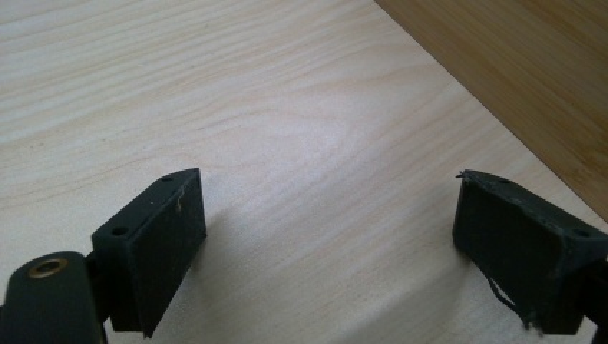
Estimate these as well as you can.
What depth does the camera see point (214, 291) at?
0.092 m
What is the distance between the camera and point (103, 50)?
0.142 m
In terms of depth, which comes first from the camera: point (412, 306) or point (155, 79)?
Point (412, 306)
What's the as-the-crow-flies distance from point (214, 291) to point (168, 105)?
0.077 m
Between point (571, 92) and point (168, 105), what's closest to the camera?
Point (571, 92)
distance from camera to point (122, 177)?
0.111 m
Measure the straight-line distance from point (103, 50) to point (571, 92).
0.183 m
